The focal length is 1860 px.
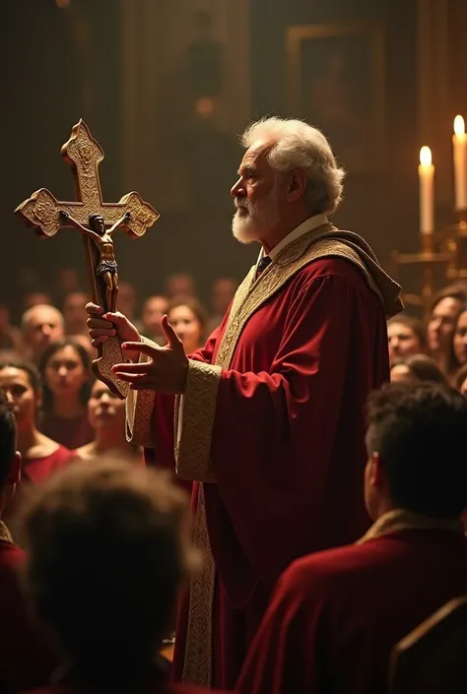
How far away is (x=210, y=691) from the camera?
3057 mm

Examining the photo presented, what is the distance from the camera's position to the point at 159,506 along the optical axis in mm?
2884

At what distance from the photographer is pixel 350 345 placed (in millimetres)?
6098

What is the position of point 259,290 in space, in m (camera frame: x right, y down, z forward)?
(0.09, -0.20, 6.58)

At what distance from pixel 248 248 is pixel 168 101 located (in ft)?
7.56

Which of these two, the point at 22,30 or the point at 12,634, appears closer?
the point at 12,634

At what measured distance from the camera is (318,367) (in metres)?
5.86

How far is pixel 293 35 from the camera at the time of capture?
24.4m

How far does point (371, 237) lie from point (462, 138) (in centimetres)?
1360

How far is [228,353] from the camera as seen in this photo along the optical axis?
651 cm

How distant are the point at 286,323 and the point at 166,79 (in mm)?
19070

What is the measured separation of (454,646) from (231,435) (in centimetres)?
237

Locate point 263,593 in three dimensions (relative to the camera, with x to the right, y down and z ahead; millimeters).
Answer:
(96, 783, 5924)

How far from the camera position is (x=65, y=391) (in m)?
12.7

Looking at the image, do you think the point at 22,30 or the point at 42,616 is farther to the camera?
the point at 22,30

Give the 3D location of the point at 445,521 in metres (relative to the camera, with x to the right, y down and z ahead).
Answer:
(0.46, 0.37, 4.00)

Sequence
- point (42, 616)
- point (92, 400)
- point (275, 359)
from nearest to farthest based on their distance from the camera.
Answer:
1. point (42, 616)
2. point (275, 359)
3. point (92, 400)

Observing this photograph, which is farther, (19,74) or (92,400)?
(19,74)

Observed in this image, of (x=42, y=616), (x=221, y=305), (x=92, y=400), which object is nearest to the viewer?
(x=42, y=616)

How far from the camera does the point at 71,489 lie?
2.93 meters

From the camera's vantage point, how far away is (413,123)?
23.8m

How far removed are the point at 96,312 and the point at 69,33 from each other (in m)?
19.5

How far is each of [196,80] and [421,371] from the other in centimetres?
1605
